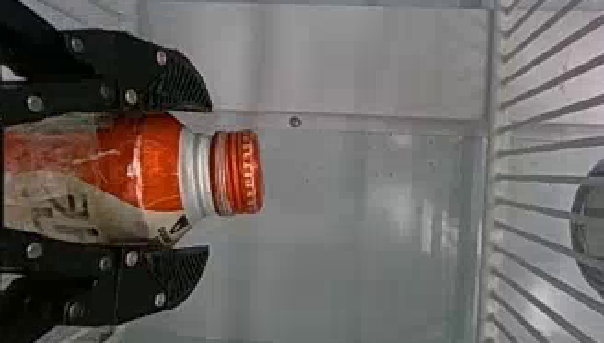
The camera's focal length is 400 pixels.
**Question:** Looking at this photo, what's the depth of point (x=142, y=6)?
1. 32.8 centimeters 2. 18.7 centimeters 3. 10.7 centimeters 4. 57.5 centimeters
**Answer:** 1.

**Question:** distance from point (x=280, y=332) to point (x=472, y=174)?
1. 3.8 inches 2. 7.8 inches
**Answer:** 2.

